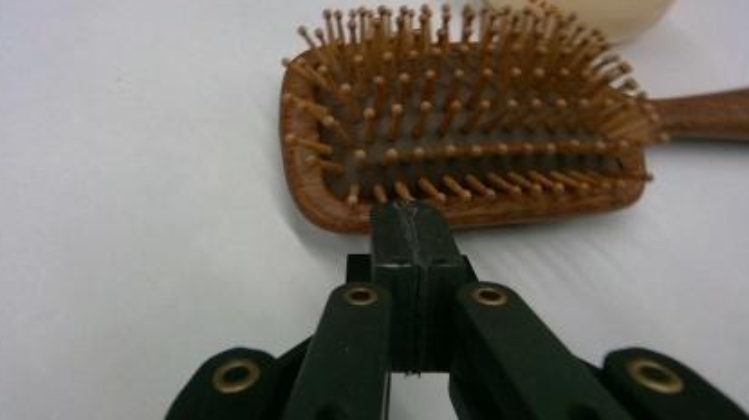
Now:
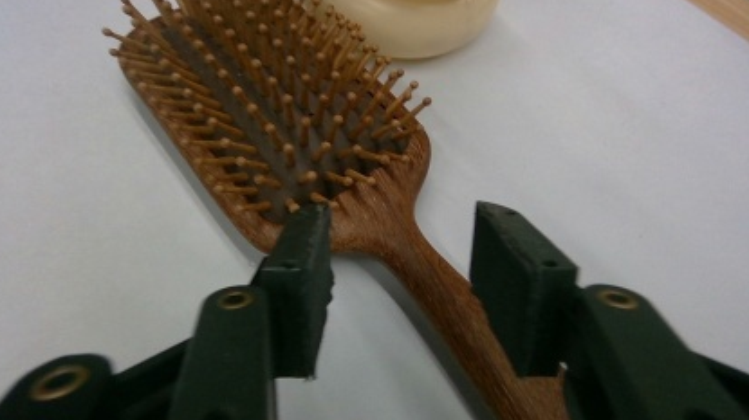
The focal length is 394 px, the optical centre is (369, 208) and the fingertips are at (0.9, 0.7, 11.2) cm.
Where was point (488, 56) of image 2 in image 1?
[659, 49]
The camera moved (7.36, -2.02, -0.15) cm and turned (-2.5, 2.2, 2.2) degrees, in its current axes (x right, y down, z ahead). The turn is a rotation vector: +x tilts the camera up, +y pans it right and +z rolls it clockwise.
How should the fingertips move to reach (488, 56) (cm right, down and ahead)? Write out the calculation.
Match in image 1: (659, 49)
Lens distortion: small
Corrected for the turn = (659, 49) rotated by (2.5, -2.2, -2.2) degrees = (635, 23)
Parallax in x = 635 - 488 = 147 px
Pixels from centre = 635 - 369 = 266 px
Depth = (focal length · move right - pixels from centre · move ahead) / parallax = (394 · 7.36 - 266 · (-0.15)) / 147 = (2899.84 - (-39.9)) / 147 = 2939.74 / 147 = 20.0 cm
Right of the camera = (x - centre x) · depth / focal length = (488 - 369) · 20.0 / 394 = 6.0 cm
Down from the camera = (y - centre y) · depth / focal length = (56 - 208) · 20.0 / 394 = -7.7 cm
Offset = (right, down, depth) - fingertips = (6.0, -7.7, 20.0) - (0.9, 0.7, 11.2) = (5.1, -8.4, 8.8) cm
Between the fingers? no
